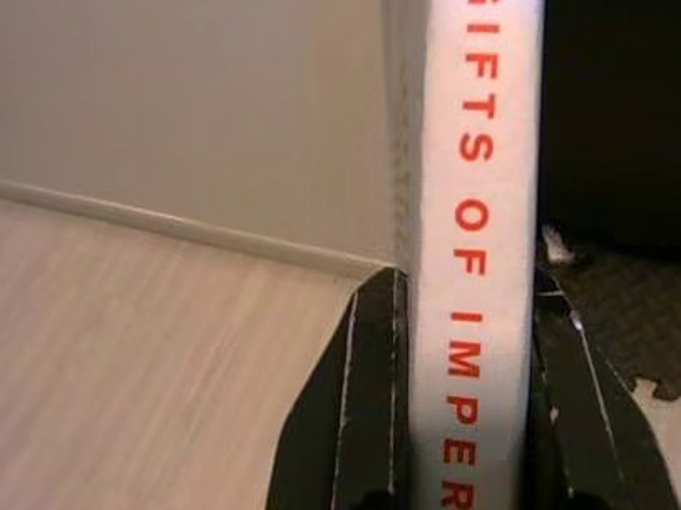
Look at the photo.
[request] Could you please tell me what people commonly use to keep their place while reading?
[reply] A bookmark.
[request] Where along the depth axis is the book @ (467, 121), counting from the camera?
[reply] Approx. 6.7 cm.
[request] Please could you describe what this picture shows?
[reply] A white book spine with red capital letters stands upright between black gripper fingers, with a pale floor and wall on the left and a dark area on the right.
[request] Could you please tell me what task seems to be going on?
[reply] A gripper seems to be holding or moving a book.
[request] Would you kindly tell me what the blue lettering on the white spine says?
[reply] The lettering is actually red, and the readable part says "GIFTS OF IMPER".
